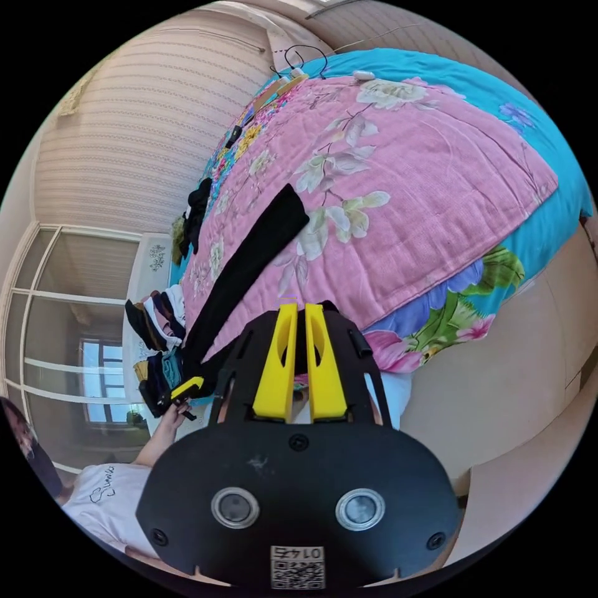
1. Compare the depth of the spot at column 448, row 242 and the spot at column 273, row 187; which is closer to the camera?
The spot at column 448, row 242
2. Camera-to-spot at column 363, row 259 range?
18.6 cm
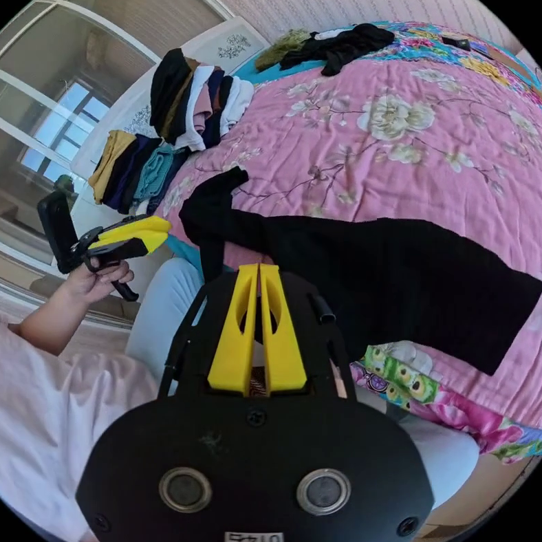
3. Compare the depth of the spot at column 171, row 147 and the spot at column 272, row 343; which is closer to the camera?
The spot at column 272, row 343
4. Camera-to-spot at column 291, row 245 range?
26.4 cm
